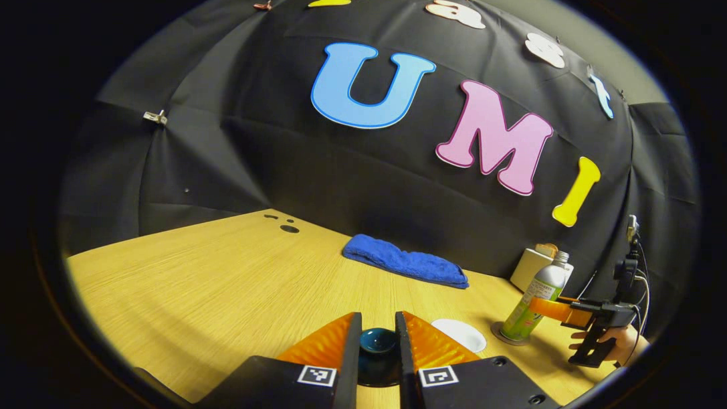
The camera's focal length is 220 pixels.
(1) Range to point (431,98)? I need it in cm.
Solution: around 54.0 centimeters
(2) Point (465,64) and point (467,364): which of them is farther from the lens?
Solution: point (465,64)
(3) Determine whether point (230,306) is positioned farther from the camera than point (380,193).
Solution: no
